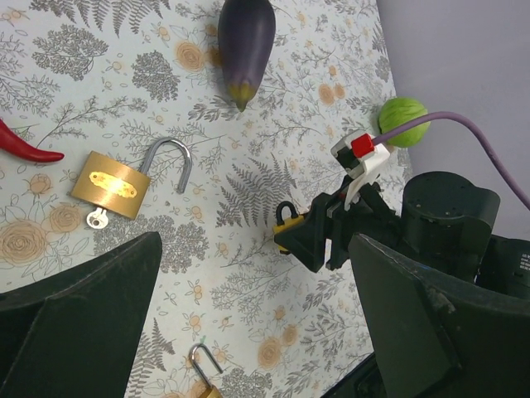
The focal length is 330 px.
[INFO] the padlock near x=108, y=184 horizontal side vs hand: left
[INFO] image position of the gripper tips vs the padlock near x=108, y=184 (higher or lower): lower
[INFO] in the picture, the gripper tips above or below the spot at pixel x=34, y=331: above
